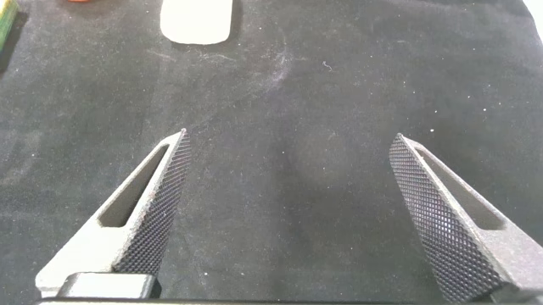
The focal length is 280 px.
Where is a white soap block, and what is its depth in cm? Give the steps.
Pixel: (195, 19)
Edges: (160, 22), (230, 22)
Span in pixels = 230 − 160 = 70 px
Real span ≈ 6.6 cm
Distance = focal length × real span ÷ span in pixels = 280 × 6.6 ÷ 70 = 26.4 cm
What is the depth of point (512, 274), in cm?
6.7
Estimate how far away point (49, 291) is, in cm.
6.8
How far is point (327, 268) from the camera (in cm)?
17.0
